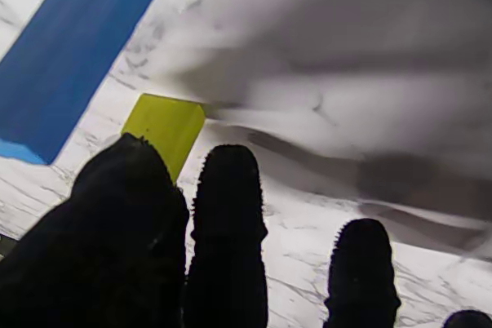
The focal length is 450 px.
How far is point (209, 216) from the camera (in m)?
0.11
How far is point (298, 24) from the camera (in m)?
0.08
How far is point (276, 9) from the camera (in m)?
0.08
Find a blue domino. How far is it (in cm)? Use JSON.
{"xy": [18, 122], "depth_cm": 7.1}
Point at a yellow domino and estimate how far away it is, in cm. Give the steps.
Position in the image: (166, 121)
Opposite edges: (129, 115), (192, 145)
Size in the image = sqrt((192 - 129)^2 + (145 - 115)^2) = 70 px
Actual size ≈ 2.0 cm
Depth = focal length * actual size / size in the image = 450 * 2.0 / 70 = 12.9 cm
